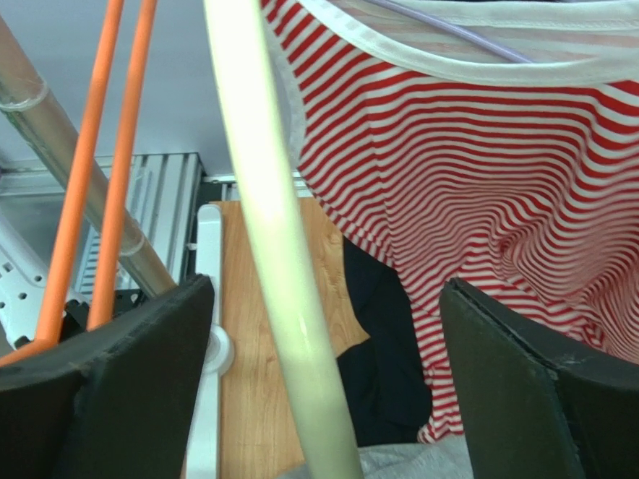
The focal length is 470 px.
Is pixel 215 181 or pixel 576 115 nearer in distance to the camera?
pixel 576 115

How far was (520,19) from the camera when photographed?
0.677 feet

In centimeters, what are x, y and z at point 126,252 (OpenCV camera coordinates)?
(-12.5, 0.8, 30.4)

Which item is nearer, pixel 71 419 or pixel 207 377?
pixel 71 419

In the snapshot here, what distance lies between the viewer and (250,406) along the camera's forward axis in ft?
1.647

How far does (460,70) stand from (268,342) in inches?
15.27

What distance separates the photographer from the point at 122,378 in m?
0.087

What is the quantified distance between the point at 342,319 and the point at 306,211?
15.9 centimetres

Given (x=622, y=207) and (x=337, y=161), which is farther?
(x=337, y=161)

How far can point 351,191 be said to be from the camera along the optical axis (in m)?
0.379

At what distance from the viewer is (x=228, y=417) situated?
1.635 ft

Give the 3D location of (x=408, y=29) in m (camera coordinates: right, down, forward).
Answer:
(0.047, -0.113, 0.246)

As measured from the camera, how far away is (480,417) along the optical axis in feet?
0.361

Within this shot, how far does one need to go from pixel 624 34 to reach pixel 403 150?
0.150 metres

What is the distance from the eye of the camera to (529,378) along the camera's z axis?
8.2 centimetres

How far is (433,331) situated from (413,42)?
0.968ft

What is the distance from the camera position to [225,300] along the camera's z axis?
563mm
